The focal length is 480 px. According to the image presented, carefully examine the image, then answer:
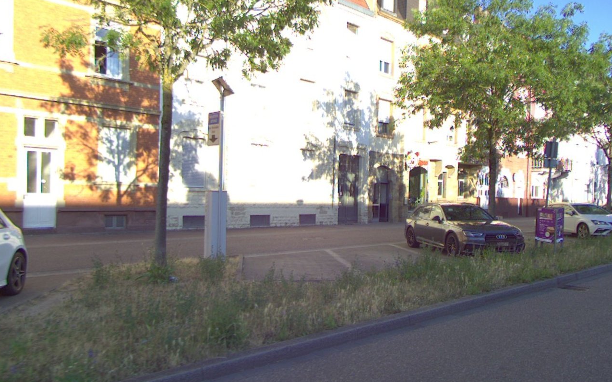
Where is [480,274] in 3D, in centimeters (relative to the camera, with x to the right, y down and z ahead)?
(290, 135, 804)

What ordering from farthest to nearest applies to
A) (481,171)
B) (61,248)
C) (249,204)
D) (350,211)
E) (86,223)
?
1. (481,171)
2. (350,211)
3. (249,204)
4. (86,223)
5. (61,248)

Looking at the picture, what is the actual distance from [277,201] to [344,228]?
3.24 meters

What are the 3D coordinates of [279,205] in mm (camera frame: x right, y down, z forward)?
(-1196, 630, 21414)

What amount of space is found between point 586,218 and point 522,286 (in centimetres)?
1356

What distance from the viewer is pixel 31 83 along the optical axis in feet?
48.3

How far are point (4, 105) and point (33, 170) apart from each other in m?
2.06

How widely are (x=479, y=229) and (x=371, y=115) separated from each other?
48.2ft

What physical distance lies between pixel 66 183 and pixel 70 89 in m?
2.99

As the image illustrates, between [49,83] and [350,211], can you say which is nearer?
[49,83]

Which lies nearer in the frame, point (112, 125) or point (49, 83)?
point (49, 83)

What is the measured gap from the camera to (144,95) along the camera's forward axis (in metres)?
17.2

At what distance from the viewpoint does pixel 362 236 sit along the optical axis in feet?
59.2

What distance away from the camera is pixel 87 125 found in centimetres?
1586

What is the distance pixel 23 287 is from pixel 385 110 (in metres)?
22.4

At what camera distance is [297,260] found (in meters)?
11.4

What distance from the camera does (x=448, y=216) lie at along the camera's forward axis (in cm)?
1341

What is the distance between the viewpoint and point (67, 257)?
11.0m

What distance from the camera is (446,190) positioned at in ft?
101

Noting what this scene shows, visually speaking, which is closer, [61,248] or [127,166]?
[61,248]

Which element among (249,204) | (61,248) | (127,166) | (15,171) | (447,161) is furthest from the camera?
(447,161)

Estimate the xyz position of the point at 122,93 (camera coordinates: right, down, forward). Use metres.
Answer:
(-6.49, -3.33, 16.69)

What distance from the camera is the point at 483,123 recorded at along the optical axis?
61.8ft
